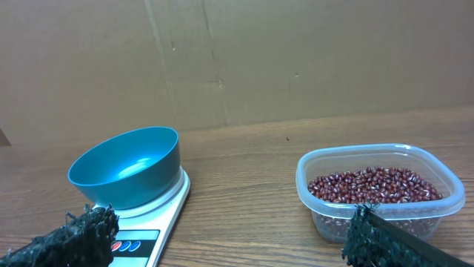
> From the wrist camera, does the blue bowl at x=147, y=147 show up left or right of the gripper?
left
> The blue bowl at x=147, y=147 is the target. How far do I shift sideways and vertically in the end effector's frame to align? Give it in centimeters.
left 16.7 centimeters; down 14.2 centimeters
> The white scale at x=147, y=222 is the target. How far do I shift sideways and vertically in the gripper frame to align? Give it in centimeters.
left 12.6 centimeters; down 18.6 centimeters
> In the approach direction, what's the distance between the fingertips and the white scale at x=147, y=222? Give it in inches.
7.2 inches
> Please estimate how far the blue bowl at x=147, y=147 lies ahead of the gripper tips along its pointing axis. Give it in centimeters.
32.5 centimeters
